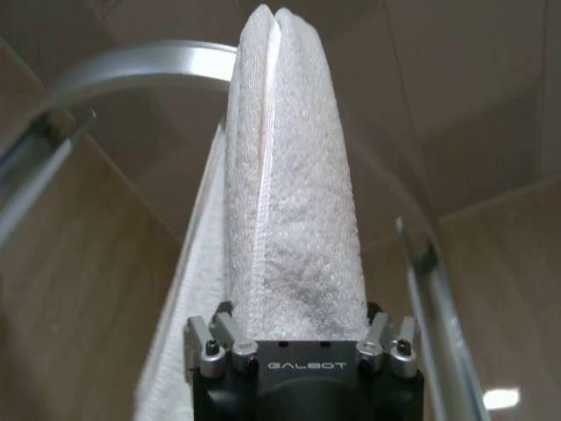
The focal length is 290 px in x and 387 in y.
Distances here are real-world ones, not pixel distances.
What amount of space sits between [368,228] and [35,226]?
3.204ft

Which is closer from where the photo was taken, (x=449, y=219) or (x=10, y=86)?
(x=10, y=86)

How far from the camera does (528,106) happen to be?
0.757 metres

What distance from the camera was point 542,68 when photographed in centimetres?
70.7

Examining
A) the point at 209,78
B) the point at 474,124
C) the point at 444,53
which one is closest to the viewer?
the point at 209,78

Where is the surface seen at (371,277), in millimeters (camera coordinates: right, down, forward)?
(309, 171, 1020)

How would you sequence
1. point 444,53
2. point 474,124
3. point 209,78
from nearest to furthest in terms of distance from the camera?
point 209,78 → point 444,53 → point 474,124

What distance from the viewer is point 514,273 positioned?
799 mm

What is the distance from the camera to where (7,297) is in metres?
0.631

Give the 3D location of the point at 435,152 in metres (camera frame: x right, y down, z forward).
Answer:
(0.447, -0.138, 0.847)

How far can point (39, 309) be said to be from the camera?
26.63 inches

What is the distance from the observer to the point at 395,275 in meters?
0.969

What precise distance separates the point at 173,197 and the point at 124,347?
380 mm

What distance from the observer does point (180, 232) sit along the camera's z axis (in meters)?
1.067

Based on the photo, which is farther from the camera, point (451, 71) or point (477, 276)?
point (477, 276)

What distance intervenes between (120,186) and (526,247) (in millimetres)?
1251

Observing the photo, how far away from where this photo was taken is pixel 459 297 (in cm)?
84.3

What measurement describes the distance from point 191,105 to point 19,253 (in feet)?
1.603

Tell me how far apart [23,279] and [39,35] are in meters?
0.461

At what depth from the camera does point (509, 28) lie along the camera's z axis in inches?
26.19

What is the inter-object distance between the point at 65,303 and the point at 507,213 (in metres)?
1.286

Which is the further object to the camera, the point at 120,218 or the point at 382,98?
the point at 120,218

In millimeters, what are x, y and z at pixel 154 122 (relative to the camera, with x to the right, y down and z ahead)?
(-379, -199, 823)
